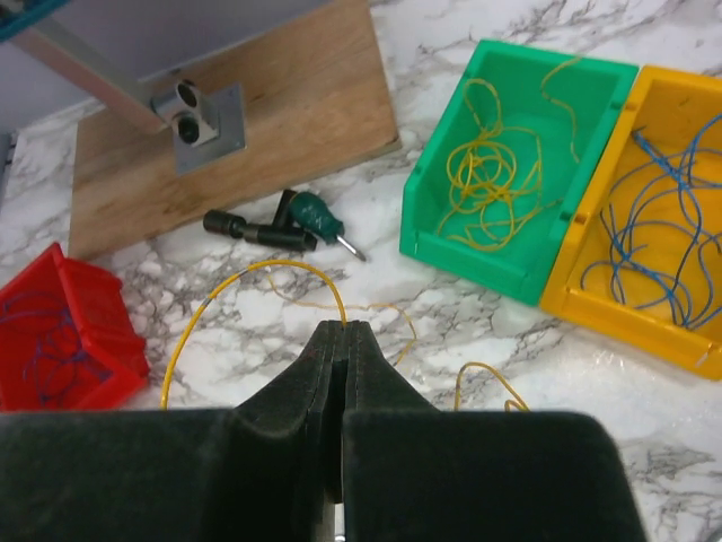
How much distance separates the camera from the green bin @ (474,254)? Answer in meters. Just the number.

0.344

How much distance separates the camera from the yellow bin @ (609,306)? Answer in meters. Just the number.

0.301

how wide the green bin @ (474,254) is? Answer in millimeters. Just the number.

118

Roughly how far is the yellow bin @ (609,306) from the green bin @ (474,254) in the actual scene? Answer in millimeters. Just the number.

100

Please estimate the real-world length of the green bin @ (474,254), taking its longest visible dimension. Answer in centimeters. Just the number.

18.3

